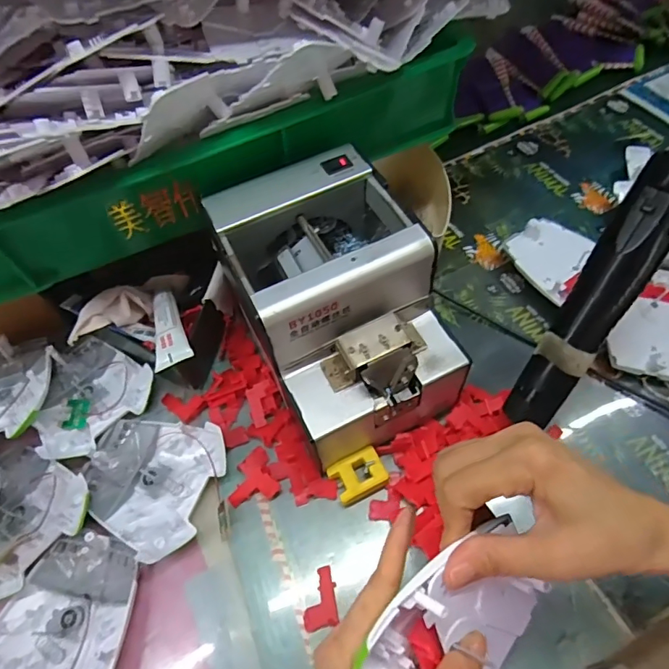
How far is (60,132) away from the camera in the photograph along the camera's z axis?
266 mm

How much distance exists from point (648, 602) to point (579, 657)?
6.1cm

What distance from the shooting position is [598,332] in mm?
320

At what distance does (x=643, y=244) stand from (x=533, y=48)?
1.481 ft

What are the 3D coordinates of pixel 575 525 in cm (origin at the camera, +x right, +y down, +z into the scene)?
(10.5, 8.3, 21.1)

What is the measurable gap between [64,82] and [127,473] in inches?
10.85

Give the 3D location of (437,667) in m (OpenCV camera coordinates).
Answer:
(0.047, 0.152, 0.221)

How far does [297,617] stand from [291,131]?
1.123 ft

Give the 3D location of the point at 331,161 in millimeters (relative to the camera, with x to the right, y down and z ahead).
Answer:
(-2, -125, 352)

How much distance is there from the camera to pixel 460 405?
0.392m

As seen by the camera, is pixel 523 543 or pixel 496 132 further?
pixel 496 132

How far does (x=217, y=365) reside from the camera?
0.439 metres

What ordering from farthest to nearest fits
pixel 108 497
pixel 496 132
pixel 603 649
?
1. pixel 496 132
2. pixel 108 497
3. pixel 603 649

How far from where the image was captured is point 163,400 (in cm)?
42.3

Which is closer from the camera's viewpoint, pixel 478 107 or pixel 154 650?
pixel 154 650

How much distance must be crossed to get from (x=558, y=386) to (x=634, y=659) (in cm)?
90.3

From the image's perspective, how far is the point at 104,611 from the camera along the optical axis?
1.096 ft

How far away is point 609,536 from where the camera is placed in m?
0.210

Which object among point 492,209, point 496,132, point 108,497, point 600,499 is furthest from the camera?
point 496,132

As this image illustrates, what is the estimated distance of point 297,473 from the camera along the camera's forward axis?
37.9 cm

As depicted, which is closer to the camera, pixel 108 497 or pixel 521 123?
pixel 108 497

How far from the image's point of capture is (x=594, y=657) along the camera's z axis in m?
0.311

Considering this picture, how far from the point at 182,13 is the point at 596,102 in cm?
50.3
